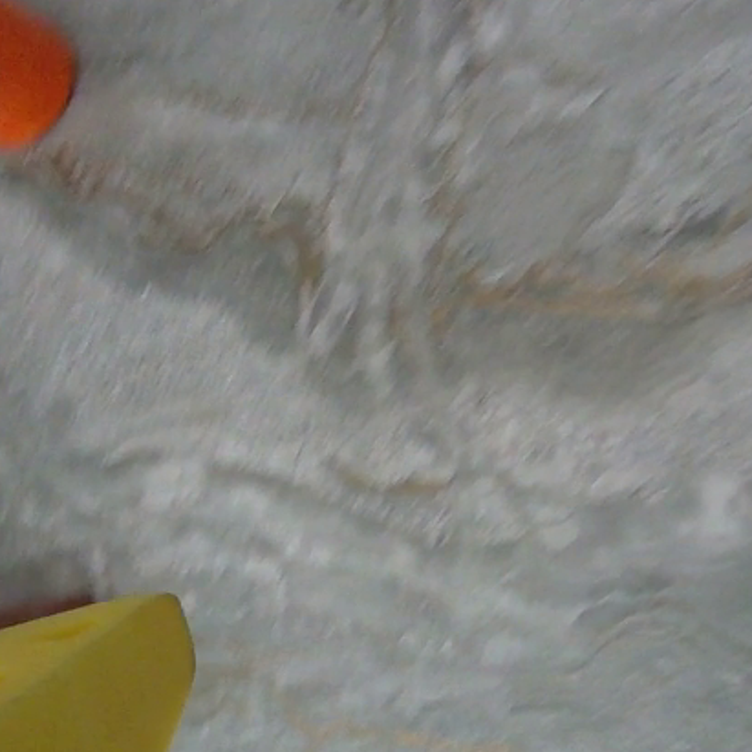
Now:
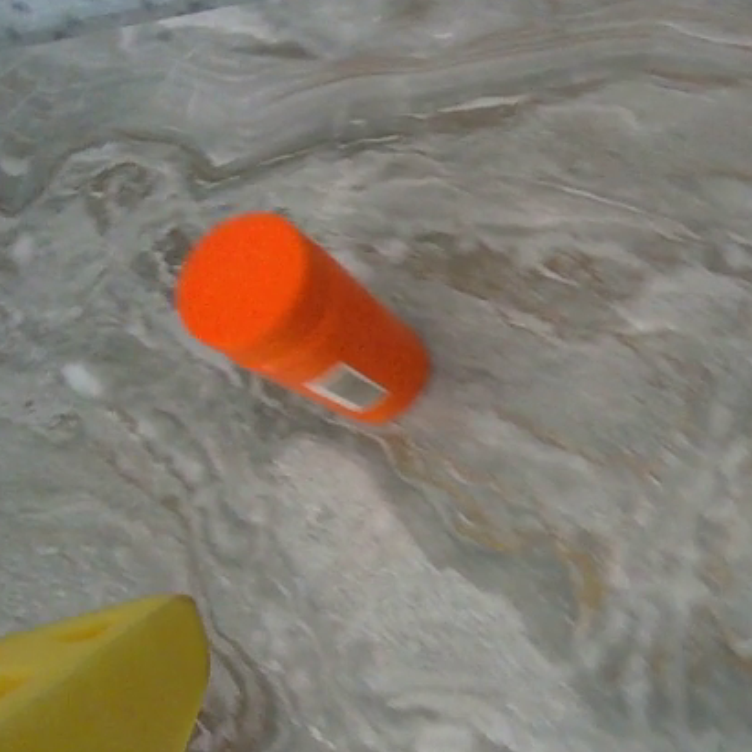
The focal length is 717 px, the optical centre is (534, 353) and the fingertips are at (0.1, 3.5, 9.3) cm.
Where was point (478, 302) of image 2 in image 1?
out of view
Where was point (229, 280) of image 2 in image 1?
out of view
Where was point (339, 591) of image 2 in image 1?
[21, 354]
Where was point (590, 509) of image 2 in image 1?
[291, 174]
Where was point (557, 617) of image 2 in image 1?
[274, 307]
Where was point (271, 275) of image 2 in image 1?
out of view
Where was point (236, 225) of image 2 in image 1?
out of view
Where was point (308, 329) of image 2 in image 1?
out of view
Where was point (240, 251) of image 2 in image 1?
out of view
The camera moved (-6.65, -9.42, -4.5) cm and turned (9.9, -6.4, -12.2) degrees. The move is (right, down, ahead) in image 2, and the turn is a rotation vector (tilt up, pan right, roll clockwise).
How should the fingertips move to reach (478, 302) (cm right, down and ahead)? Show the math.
Same point in image 1: out of view, so can't triangulate
Depth ≈ 34.2 cm
Right of the camera = (x - centre x) · depth / focal length = (478 - 534) · 34.2 / 717 = -2.7 cm
Down from the camera = (y - centre y) · depth / focal length = (302 - 353) · 34.2 / 717 = -2.4 cm
From the fingertips = (right, down, depth) - fingertips = (-2.7, -2.4, 34.2) - (0.1, 3.5, 9.3) = (-2.8, -5.9, 24.9) cm
Between the fingers? no
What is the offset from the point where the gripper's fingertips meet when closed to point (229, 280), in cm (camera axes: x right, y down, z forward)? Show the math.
Same point in image 1: out of view, so can't triangulate
Depth ≈ 24.3 cm
Right of the camera = (x - centre x) · depth / focal length = (229 - 534) · 24.3 / 717 = -10.3 cm
Down from the camera = (y - centre y) · depth / focal length = (280 - 353) · 24.3 / 717 = -2.5 cm
From the fingertips = (right, down, depth) - fingertips = (-10.3, -2.5, 24.3) - (0.1, 3.5, 9.3) = (-10.4, -6.0, 15.0) cm
Between the fingers? no
